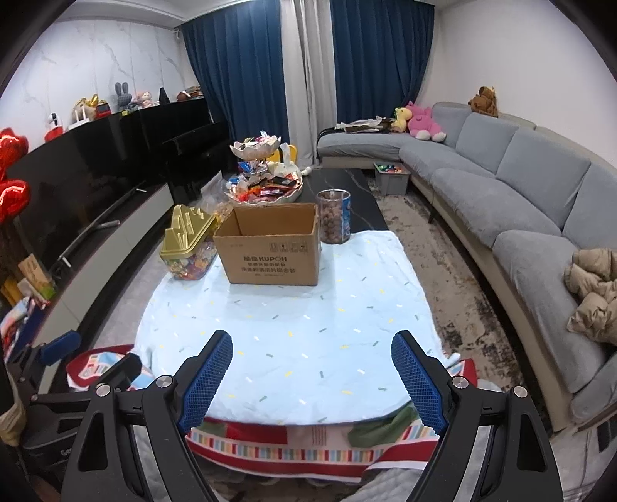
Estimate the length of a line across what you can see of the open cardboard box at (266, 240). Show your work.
True span ≈ 20.9 cm
Opposite edges: (266, 205), (267, 284)
Span in the image = √((267 - 266)² + (284 - 205)²) = 79 px
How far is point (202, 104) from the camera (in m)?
2.206
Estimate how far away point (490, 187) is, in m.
1.001
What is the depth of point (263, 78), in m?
2.063
